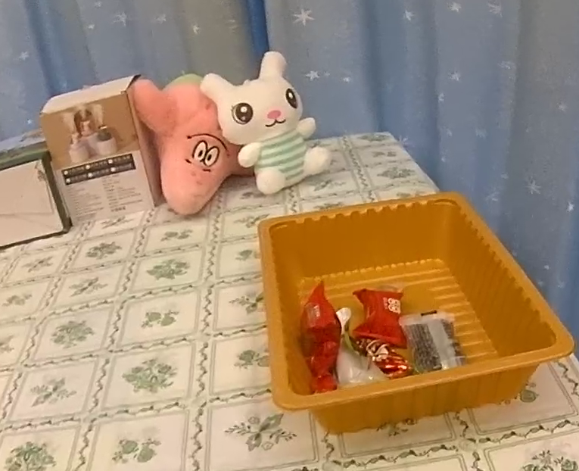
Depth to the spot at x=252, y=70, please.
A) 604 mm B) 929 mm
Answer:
B
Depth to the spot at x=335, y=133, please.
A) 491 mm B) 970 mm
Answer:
B
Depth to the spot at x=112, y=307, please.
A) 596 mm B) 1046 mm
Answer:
A
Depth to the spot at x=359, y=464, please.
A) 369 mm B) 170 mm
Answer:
A
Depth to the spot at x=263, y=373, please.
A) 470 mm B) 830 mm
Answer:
A
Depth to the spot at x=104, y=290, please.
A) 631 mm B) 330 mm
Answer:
A
